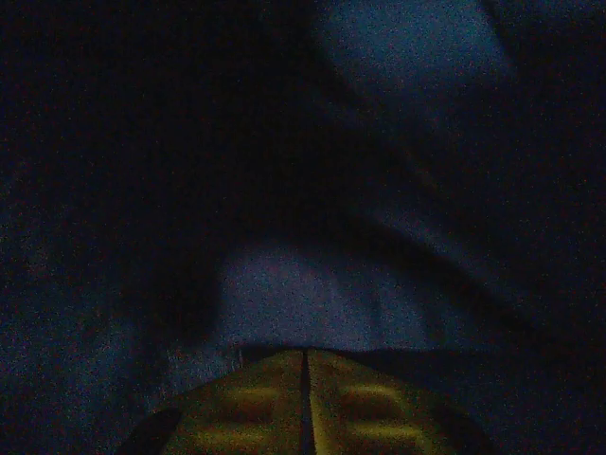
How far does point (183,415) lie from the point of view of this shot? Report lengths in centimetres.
6.2 centimetres

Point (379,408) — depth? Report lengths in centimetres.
7.2 centimetres

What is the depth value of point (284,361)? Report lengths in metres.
0.082 metres

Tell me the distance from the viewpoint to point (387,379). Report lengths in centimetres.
7.3 centimetres

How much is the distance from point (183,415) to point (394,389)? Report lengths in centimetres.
3.8 centimetres

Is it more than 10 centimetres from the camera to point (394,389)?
No

